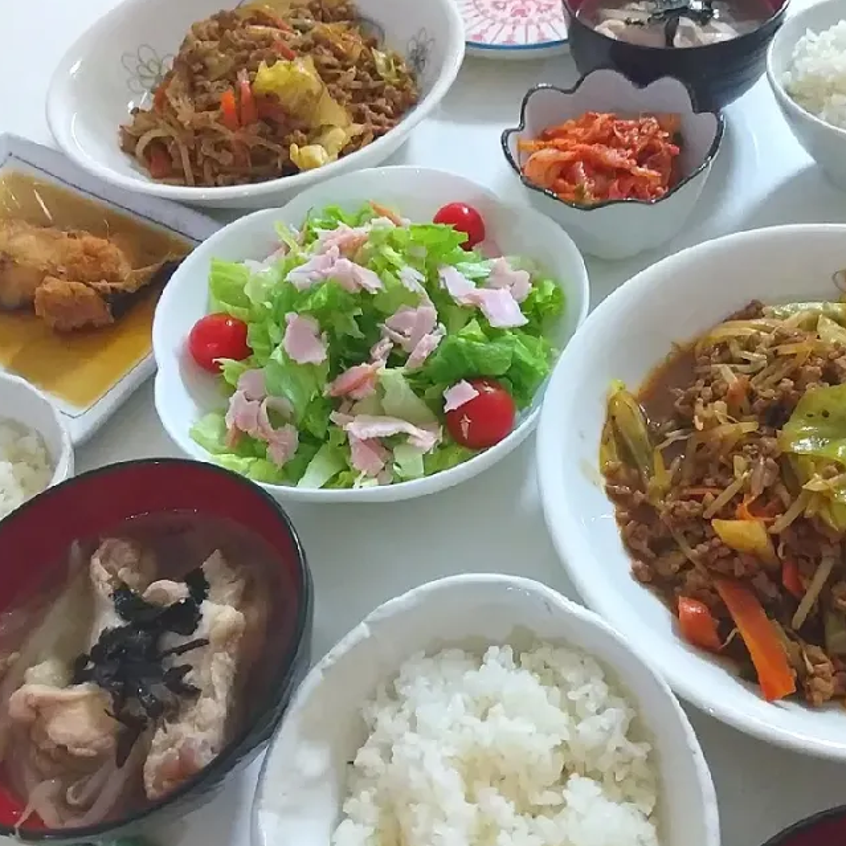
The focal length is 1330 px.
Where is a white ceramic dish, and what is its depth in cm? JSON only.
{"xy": [351, 191], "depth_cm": 55.1}
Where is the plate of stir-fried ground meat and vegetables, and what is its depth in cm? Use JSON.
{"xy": [840, 501], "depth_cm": 42.4}
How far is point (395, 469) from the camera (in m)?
0.462
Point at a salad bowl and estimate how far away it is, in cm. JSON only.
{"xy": [395, 385], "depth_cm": 47.4}
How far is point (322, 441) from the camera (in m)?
0.479
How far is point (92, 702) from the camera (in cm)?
38.9
